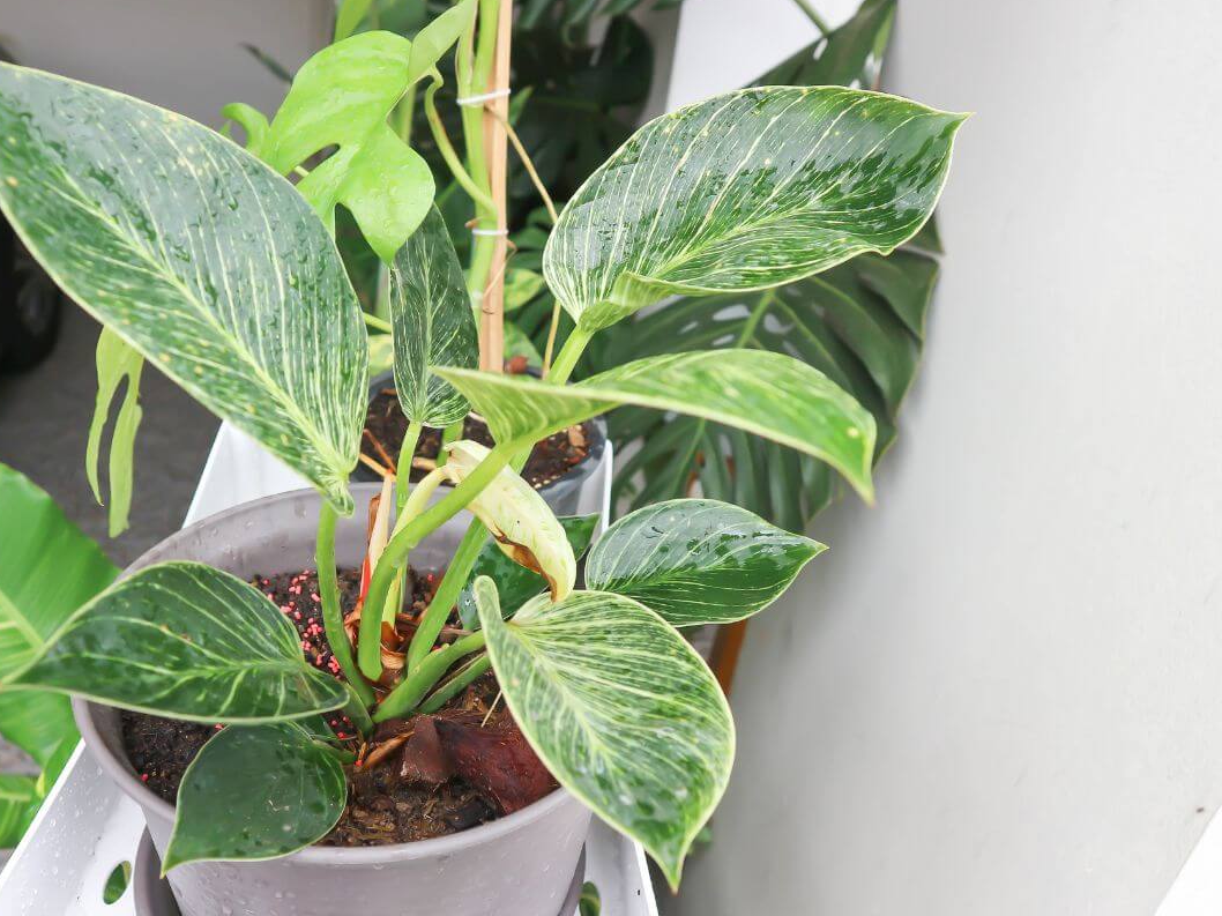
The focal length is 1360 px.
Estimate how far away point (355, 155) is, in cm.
54.9
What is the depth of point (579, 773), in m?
0.407
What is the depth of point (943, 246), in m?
0.916
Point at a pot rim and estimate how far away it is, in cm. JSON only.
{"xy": [313, 851], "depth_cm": 48.2}
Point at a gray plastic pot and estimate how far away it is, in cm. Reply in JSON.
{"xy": [550, 492], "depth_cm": 77.7}
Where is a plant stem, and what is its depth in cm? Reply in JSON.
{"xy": [412, 538], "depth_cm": 49.4}
